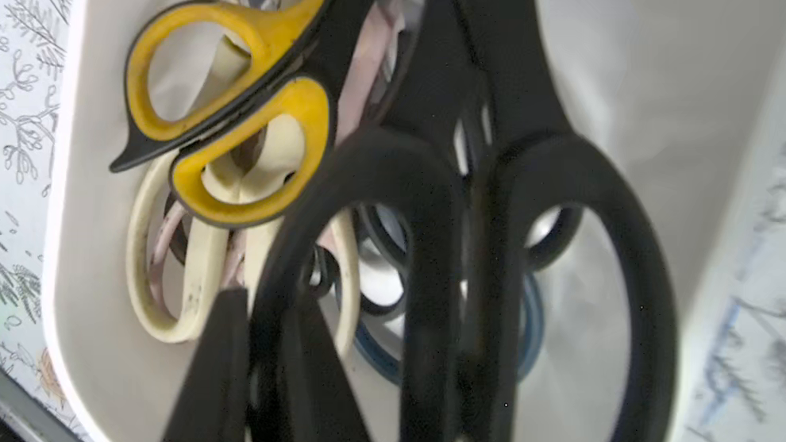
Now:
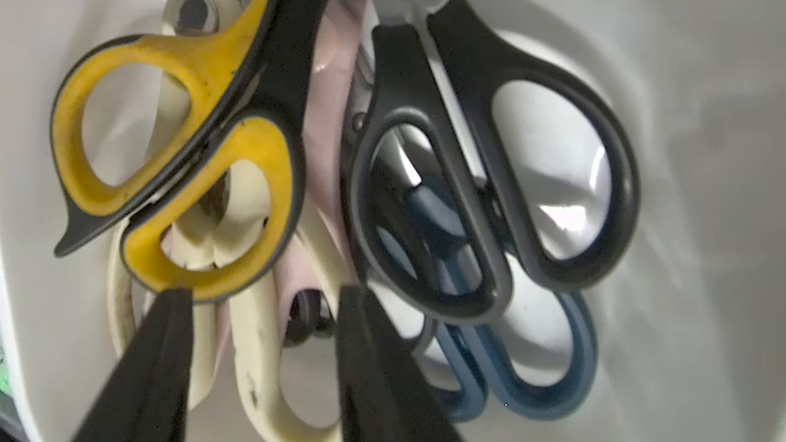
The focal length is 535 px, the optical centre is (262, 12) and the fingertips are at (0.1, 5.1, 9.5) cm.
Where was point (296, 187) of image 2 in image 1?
[326, 145]
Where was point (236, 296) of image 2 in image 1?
[253, 228]
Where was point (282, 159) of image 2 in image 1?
[322, 117]
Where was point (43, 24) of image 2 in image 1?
out of view
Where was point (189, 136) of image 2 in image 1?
[246, 86]
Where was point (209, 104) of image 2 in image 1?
[269, 62]
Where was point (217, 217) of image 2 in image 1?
[246, 167]
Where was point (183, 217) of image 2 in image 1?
[220, 159]
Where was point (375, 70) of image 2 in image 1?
[394, 69]
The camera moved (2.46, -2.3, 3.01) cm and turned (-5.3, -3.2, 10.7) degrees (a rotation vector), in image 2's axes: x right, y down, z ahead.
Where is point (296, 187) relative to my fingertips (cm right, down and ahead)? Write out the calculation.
Same point in image 1: (326, 145)
Lens distortion: small
With the camera's turn undone = (326, 145) rotated by (5.3, 3.2, -10.7) degrees = (374, 78)
Disparity in y = 78 - 187 = -109 px
Pixels from centre = 78 - 12 = 66 px
Depth = (focal length × move down - pixels from centre × move ahead) / disparity = (535 × (-2.3) - 66 × 3.01) / (-109) = (-1230.5 - 198.66) / (-109) = -1429.16 / (-109) = 13.1 cm
Right of the camera ≈ 0.8 cm
Down from the camera ≈ 4.0 cm
From the fingertips = (right, down, depth) - fingertips = (0.8, 4.0, 13.1) - (0.1, 5.1, 9.5) = (0.7, -1.1, 3.6) cm
Between the fingers? no
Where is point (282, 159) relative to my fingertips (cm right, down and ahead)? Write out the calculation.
Same point in image 1: (322, 117)
Lens distortion: small
With the camera's turn undone = (322, 117) rotated by (5.3, 3.2, -10.7) degrees = (365, 52)
Disparity in y = 52 - 159 = -107 px
Pixels from centre = 52 - 12 = 40 px
Depth = (focal length × move down - pixels from centre × move ahead) / disparity = (535 × (-2.3) - 40 × 3.01) / (-107) = (-1230.5 - 120.4) / (-107) = -1350.9 / (-107) = 12.6 cm
Right of the camera ≈ 0.5 cm
Down from the camera ≈ 3.2 cm
From the fingertips = (right, down, depth) - fingertips = (0.5, 3.2, 12.6) - (0.1, 5.1, 9.5) = (0.4, -1.9, 3.1) cm
Between the fingers? no
